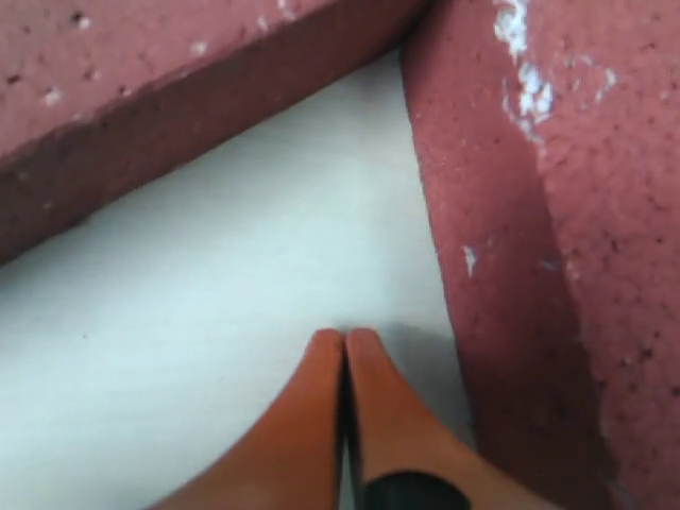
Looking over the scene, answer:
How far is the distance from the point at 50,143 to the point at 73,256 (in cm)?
5.3

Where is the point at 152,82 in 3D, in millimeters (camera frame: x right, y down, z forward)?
(-27, -22, 77)

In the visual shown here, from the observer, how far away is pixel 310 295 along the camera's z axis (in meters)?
0.129

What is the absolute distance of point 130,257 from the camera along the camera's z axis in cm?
12.2

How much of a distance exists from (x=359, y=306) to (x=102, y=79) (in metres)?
0.079

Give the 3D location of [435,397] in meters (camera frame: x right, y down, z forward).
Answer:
(0.024, 0.042, 0.133)

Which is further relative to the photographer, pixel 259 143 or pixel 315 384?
pixel 259 143

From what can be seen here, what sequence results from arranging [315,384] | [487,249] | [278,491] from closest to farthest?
[278,491] → [315,384] → [487,249]

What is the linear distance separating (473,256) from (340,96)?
2.13 inches

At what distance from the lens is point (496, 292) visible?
11.2 cm

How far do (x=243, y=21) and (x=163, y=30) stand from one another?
0.040 feet

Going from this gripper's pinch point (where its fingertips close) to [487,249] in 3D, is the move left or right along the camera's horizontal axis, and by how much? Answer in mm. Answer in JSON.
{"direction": "right", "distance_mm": 30}

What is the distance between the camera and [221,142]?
12.8 cm

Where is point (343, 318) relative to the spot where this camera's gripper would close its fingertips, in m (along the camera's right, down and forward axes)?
(0.000, -0.010, 0.010)

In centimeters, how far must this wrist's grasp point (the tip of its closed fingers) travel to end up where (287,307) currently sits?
2.1

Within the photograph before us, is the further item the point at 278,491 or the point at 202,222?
the point at 202,222

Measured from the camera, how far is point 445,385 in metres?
0.134

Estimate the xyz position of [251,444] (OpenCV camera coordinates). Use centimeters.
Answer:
(-1.2, 3.0, 7.3)

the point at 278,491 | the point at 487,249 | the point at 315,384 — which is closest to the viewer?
the point at 278,491

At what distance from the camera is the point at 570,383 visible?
0.094 metres

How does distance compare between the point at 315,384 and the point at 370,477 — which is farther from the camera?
the point at 315,384

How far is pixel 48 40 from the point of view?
73 millimetres

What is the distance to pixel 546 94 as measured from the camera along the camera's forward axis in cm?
9.3

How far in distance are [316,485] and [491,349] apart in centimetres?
6.7

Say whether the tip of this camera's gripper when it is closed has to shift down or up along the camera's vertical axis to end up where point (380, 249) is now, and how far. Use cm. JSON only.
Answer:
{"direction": "up", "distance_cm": 2.7}

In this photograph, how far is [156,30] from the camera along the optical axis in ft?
0.255

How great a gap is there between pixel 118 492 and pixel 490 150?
0.108 metres
